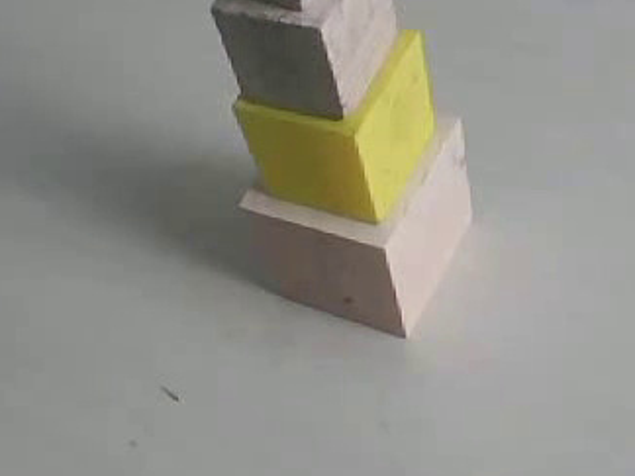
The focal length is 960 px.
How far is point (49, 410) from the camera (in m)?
0.522
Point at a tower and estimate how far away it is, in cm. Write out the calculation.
Location: (341, 151)
Endpoints: (242, 129), (430, 98)
Size in pixels = sqrt((430 - 242)^2 + (129 - 98)^2) = 191 px
Actual size: about 8.4 cm
Distance = focal length * actual size / size in pixels = 960 * 8.4 / 191 = 42.2 cm
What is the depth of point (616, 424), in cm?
44.2
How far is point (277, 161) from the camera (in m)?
0.427
